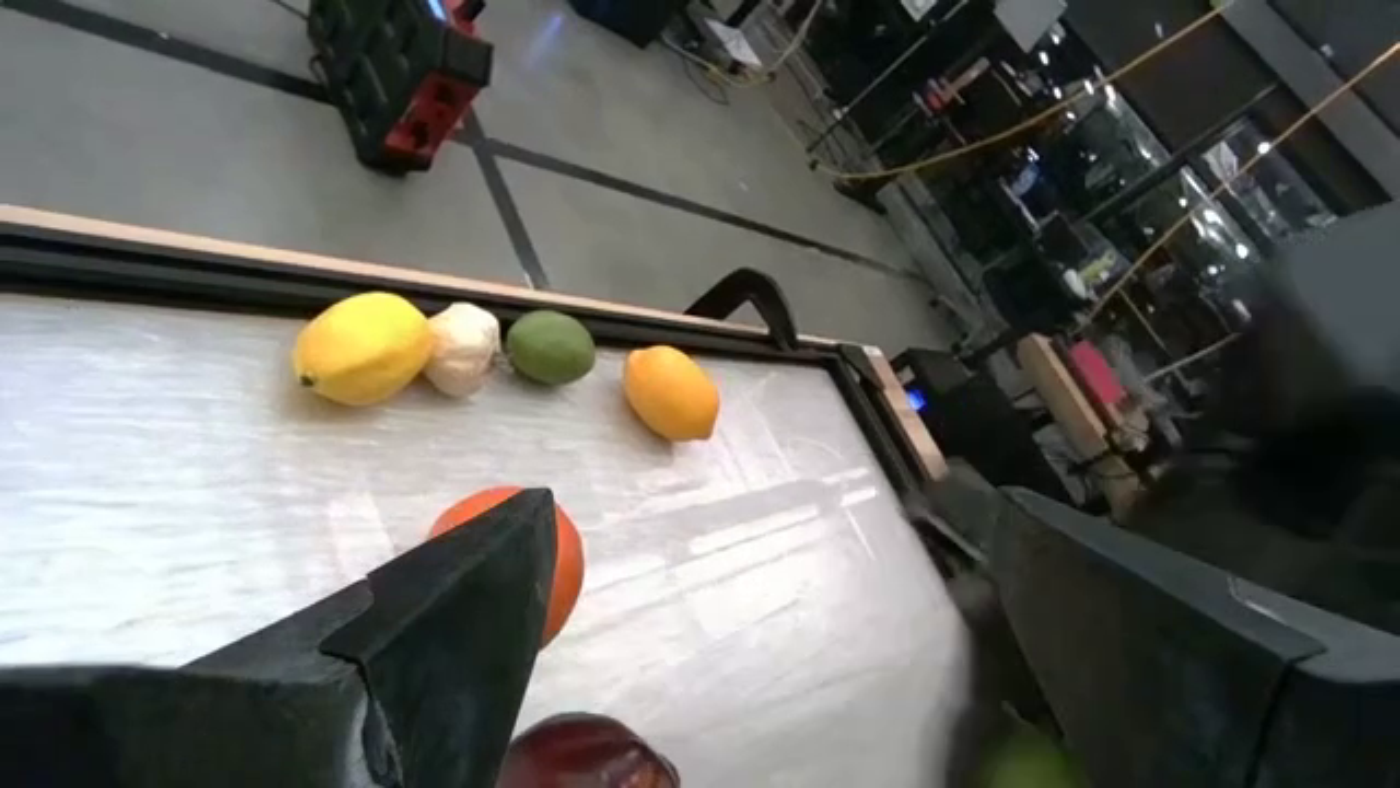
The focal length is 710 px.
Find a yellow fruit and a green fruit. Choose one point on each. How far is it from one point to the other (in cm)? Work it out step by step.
Yellow fruit: at (362, 351), depth ~ 31.6 cm
Green fruit: at (552, 351), depth ~ 42.4 cm
Offset in the image plane ~ 6.3 cm
Depth offset = 42.4 - 31.6 = 10.8 cm
Distance = sqrt(offset in the image plane**2 + depth offset**2) = sqrt(6.3**2 + 10.8**2) = 12.5 cm
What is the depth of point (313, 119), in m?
1.62
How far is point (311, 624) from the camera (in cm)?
6.5
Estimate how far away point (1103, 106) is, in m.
3.80
